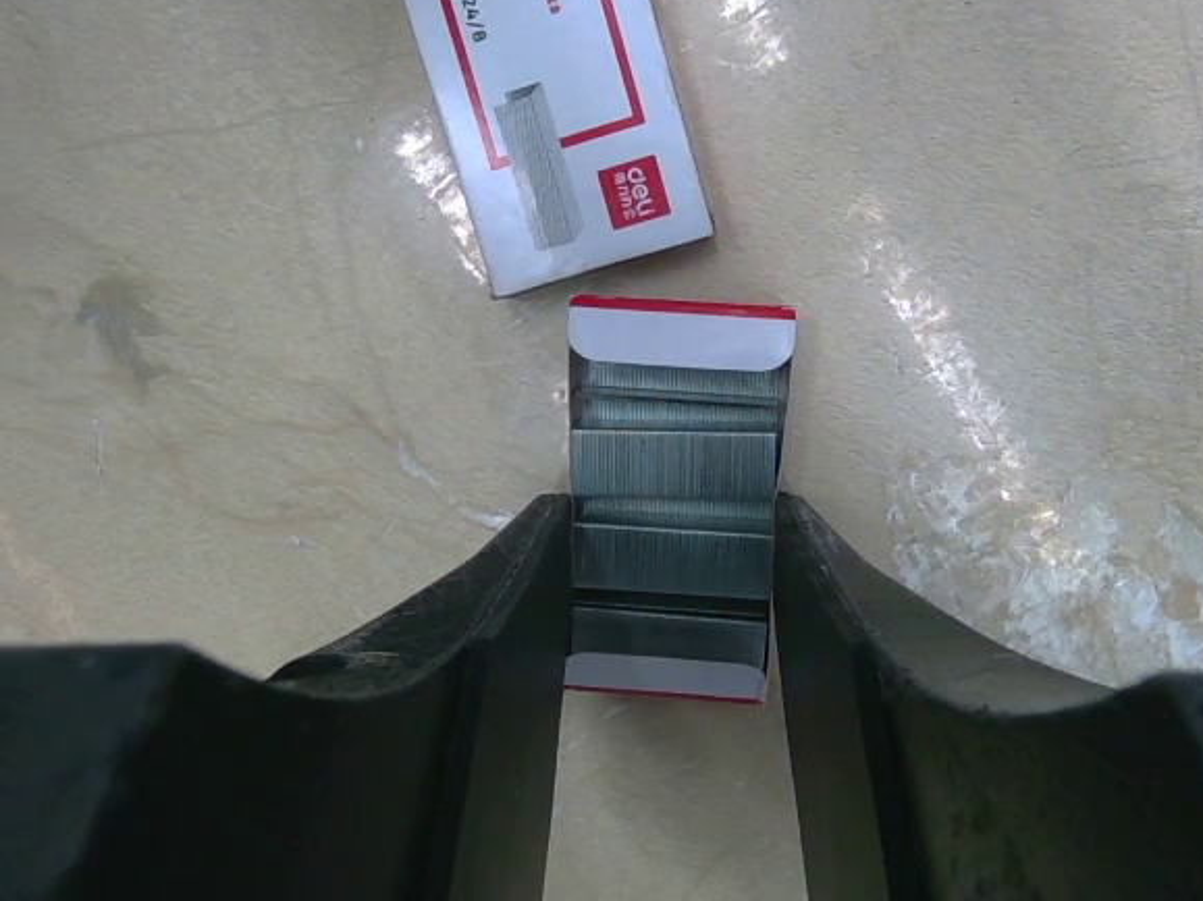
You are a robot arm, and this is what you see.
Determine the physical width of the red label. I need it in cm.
1.0 cm
